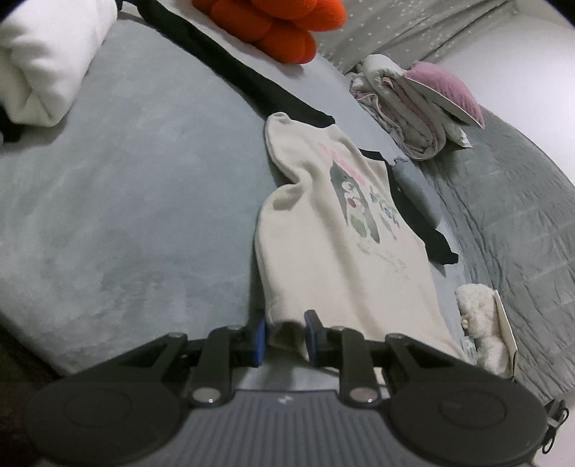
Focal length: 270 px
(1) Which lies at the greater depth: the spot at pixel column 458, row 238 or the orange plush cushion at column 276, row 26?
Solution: The spot at pixel column 458, row 238
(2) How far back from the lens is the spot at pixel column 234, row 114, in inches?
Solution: 9.7 inches
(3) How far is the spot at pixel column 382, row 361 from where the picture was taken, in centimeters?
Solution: 9.2 centimeters
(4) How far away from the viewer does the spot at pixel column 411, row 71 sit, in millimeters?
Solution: 852 millimeters
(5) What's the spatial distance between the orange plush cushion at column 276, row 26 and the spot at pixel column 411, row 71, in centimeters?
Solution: 75.6 centimeters
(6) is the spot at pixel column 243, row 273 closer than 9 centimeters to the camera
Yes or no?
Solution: No
